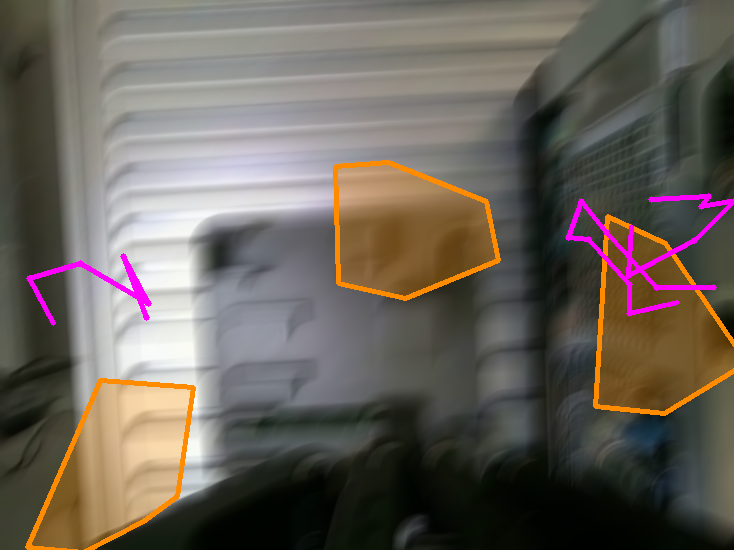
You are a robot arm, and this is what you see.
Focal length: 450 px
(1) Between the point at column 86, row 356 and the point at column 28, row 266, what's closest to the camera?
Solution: point at column 86, row 356
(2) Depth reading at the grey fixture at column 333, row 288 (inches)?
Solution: 13.8
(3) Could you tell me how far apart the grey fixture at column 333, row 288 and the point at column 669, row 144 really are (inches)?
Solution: 9.0
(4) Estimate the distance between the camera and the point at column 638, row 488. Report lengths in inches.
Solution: 10.1
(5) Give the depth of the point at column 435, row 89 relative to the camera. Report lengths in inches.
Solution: 14.0
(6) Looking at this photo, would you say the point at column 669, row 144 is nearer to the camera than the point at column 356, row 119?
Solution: yes
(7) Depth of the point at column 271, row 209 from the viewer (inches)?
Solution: 14.0
